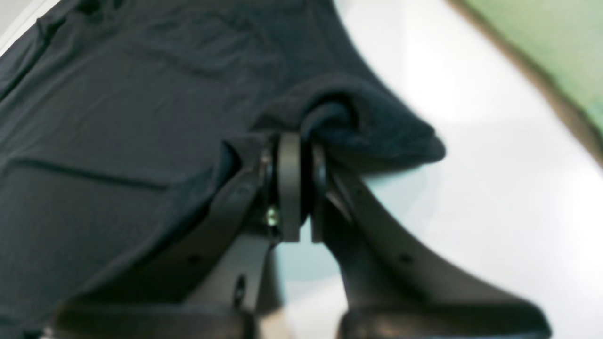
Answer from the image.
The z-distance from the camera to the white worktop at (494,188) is 0.149 m.
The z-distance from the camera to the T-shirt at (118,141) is 0.243 m.
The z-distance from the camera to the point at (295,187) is 0.095 m.
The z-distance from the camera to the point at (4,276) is 0.233 m.
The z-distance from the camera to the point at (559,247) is 0.132 m.
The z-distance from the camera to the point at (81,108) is 0.268 m.
